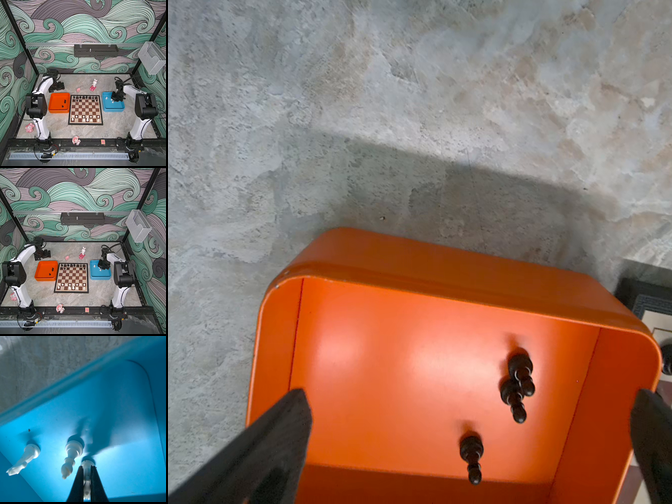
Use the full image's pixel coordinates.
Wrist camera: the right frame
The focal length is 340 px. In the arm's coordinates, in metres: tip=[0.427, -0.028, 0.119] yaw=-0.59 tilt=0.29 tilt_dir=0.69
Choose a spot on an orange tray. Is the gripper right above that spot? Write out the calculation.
Orange tray: pixel (452, 261)
Spot straight below the gripper: (450, 265)
Gap right in the picture ≈ 0.001 m
Gap up in the picture ≈ 0.009 m
Picture right, in the arm's axes = (cos(yaw), sin(yaw)) = (cos(-0.59), sin(-0.59)) = (0.831, -0.556)
Picture up, in the arm's axes = (-sin(yaw), cos(yaw)) = (0.556, 0.831)
Move = gap right × picture right + gap up × picture up = 0.001 × (0.831, -0.556) + 0.009 × (0.556, 0.831) = (0.006, 0.007) m
Target = tip + move = (0.427, -0.028) + (0.006, 0.007) = (0.433, -0.021) m
Distance to move = √(0.006² + 0.007²) = 0.009 m
Lined up (within 0.02 m)? 0.009 < 0.02, so yes
